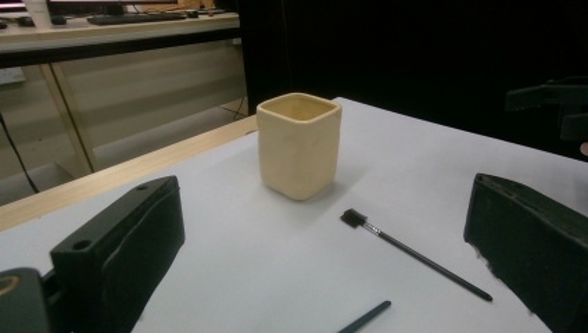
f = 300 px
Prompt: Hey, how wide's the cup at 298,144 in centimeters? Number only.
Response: 9.9

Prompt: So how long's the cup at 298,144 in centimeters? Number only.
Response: 14.0

